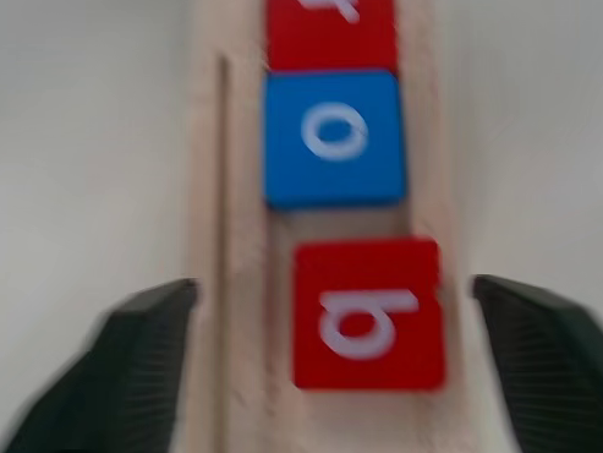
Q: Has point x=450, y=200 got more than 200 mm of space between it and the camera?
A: no
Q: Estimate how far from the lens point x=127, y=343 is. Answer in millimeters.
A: Estimated at 70 mm.
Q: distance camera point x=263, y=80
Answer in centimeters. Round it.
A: Looks like 12 cm.
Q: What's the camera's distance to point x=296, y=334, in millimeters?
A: About 96 mm from the camera.
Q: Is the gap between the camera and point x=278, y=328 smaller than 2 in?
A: no
